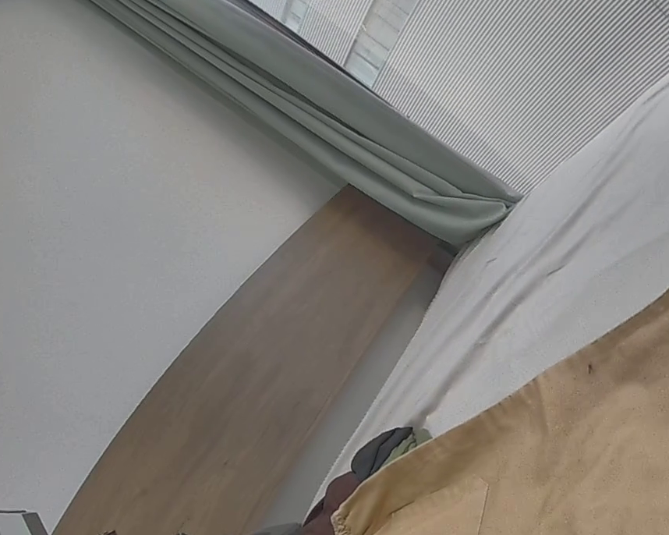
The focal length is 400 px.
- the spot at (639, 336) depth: 24 cm.
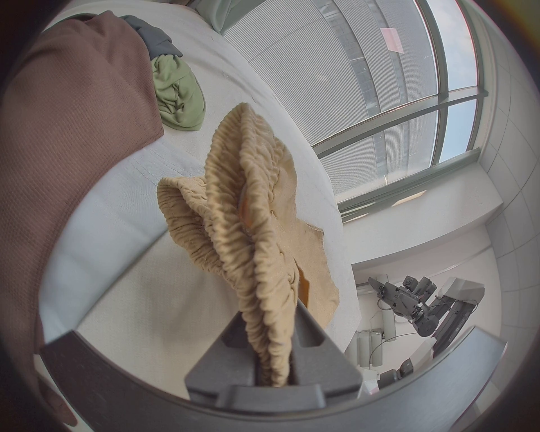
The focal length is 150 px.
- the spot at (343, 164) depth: 151 cm.
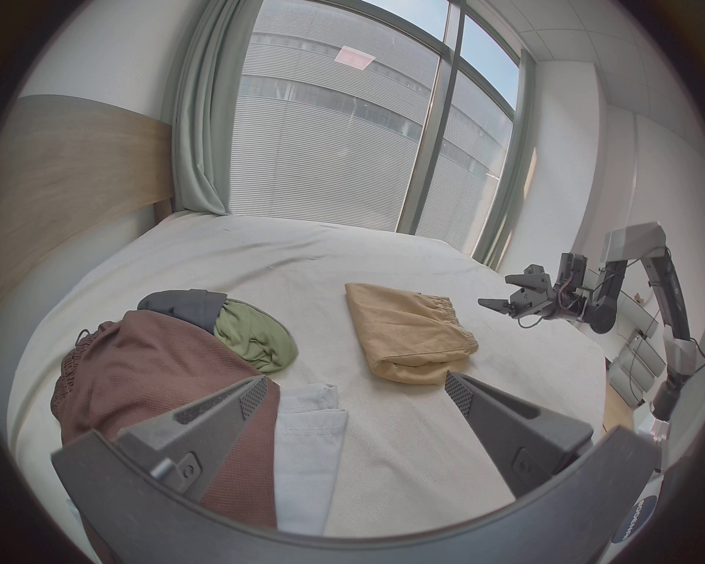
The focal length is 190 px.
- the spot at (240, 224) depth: 77 cm.
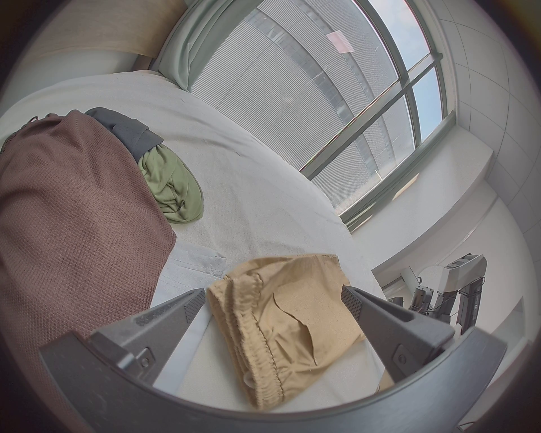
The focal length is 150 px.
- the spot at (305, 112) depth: 108 cm.
